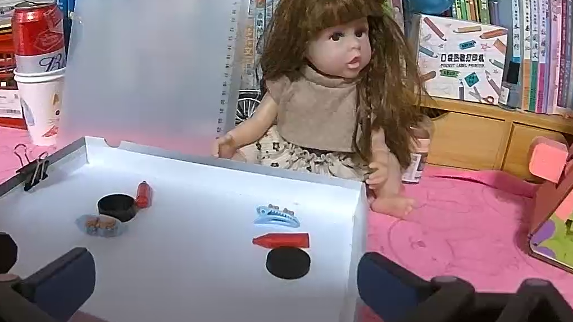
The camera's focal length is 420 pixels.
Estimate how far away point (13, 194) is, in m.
0.347
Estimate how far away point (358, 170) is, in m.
0.426
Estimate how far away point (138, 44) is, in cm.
47.4
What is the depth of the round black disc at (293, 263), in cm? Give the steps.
Actual size ≈ 3.3 cm
Edge pixels: (265, 263), (310, 263)
Size in pixels = 310 - 265 = 45 px
Distance = focal length · actual size / size in pixels = 420 · 3.3 / 45 = 30.8 cm
